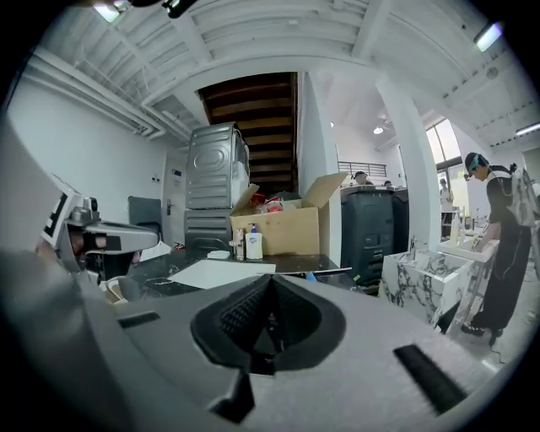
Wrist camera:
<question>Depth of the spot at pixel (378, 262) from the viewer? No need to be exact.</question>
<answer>approximately 36 in</answer>
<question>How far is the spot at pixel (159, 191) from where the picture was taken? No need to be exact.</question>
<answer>approximately 79 in</answer>
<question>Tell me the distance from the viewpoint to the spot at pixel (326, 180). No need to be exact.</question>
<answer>approximately 34 in</answer>
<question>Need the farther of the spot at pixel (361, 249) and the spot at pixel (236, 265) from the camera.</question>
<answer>the spot at pixel (361, 249)</answer>
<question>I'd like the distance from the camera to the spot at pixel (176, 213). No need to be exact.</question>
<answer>approximately 97 in</answer>
